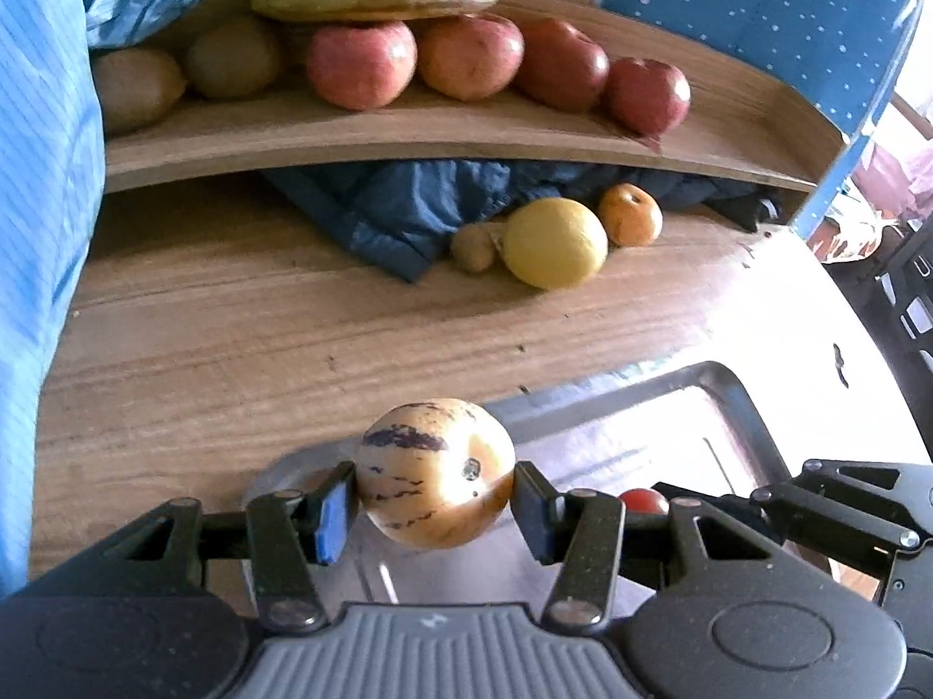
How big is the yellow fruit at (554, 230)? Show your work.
True size ≈ 5.3 cm
Edge pixels: (554, 197), (554, 289)
Apparent size = 289 − 197 = 92 px
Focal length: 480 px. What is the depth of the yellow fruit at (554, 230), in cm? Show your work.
Depth = focal length × true size ÷ apparent size = 480 × 5.3 ÷ 92 = 27.7 cm
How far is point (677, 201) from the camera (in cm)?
36.6
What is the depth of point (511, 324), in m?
0.270
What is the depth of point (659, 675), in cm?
4.5
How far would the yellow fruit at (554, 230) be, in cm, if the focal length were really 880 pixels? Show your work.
Depth = focal length × true size ÷ apparent size = 880 × 5.3 ÷ 92 = 50.7 cm
